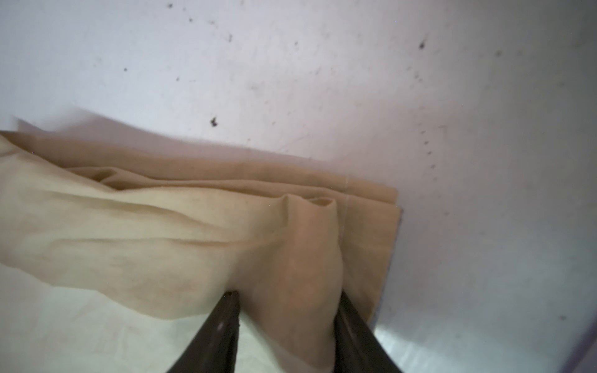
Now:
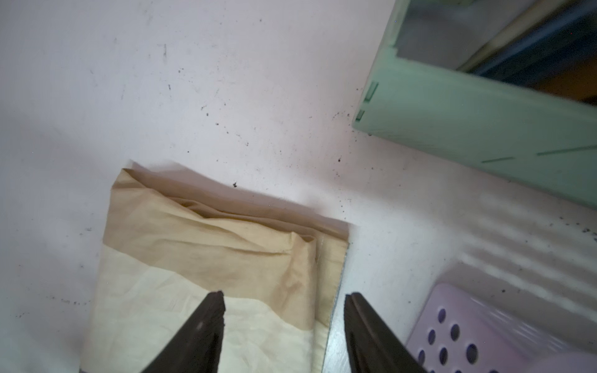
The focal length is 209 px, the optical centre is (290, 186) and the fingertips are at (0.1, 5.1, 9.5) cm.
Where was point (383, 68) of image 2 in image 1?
out of view
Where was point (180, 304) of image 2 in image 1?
[112, 341]
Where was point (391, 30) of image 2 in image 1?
out of view
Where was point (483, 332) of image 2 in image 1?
out of view
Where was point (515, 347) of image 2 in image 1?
out of view
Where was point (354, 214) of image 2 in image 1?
[452, 155]
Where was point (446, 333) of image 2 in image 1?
out of view
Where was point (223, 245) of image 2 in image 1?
[164, 237]
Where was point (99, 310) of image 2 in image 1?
[5, 352]
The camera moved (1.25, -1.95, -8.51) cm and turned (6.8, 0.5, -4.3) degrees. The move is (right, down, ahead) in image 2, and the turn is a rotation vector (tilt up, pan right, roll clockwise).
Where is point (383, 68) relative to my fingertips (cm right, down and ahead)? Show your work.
In image 1: out of view, so can't triangulate
Estimated depth ≈ 7.9 cm
Right of the camera ≈ 3.5 cm
Down from the camera ≈ -4.1 cm
From the fingertips = (right, down, depth) - fingertips = (3.5, -4.1, 7.9) - (0.1, 5.1, 9.5) = (3.4, -9.2, -1.6) cm
Is that point where the fingertips would close? no
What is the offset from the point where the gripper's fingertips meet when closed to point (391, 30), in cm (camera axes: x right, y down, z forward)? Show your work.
In image 1: out of view, so can't triangulate
Estimated depth ≈ 7.7 cm
Right of the camera ≈ 3.7 cm
Down from the camera ≈ -5.3 cm
From the fingertips = (right, down, depth) - fingertips = (3.7, -5.3, 7.7) - (0.1, 5.1, 9.5) = (3.6, -10.4, -1.8) cm
Is that point where the fingertips would close? no
